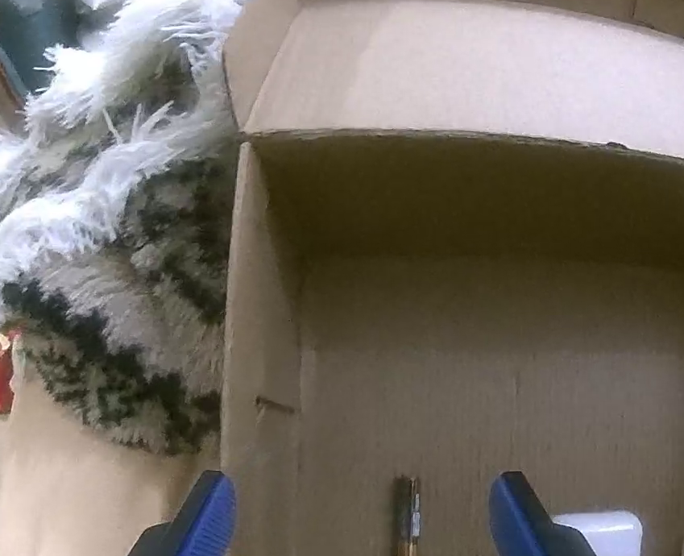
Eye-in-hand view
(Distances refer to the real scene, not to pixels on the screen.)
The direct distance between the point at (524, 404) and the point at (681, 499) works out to 10.9 cm.
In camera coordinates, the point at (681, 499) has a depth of 19.8 cm.
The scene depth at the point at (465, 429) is 22.3 cm.
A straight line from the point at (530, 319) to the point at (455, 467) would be 8.3 cm long.
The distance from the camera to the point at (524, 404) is 22.4 cm.
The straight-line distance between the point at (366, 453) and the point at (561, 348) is 11.1 cm.
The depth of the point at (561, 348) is 23.1 cm.
